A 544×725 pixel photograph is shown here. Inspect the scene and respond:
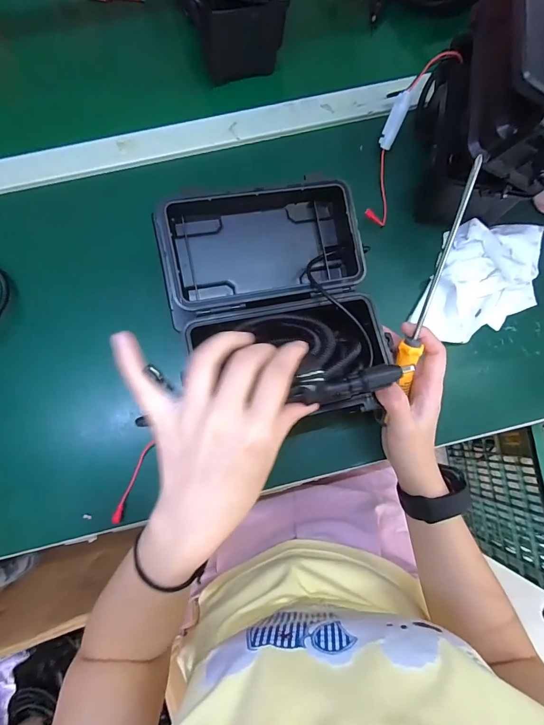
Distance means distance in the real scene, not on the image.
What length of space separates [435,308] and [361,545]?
29.6cm

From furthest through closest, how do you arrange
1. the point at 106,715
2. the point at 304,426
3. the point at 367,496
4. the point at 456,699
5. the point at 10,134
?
the point at 10,134
the point at 367,496
the point at 304,426
the point at 106,715
the point at 456,699

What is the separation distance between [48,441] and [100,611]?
19.4cm

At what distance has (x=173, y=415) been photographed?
0.235 m

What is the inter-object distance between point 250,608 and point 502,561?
0.736m

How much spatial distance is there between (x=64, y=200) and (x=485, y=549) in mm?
1120

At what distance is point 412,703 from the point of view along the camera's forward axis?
0.203 m

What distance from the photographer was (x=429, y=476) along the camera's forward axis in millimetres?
344

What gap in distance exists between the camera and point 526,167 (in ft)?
1.060

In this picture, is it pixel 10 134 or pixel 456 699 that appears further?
pixel 10 134

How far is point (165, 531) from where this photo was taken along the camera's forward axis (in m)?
0.243

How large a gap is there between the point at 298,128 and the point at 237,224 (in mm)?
193

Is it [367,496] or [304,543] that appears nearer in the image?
[304,543]

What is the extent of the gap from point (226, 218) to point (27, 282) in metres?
0.248

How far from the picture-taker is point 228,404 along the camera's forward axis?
0.228 meters

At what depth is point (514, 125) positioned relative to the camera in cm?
29.9

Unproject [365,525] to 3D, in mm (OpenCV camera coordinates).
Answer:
(117, 204, 462)

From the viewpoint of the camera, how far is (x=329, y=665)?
0.231 meters

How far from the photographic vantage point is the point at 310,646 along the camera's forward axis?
0.806ft

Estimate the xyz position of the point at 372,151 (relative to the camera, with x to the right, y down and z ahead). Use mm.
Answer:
(122, -254, 445)

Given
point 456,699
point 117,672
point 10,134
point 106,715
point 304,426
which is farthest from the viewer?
point 10,134

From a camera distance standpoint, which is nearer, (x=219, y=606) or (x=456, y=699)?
(x=456, y=699)

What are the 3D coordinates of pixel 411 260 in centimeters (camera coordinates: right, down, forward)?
(16.4, -12.0, 43.4)
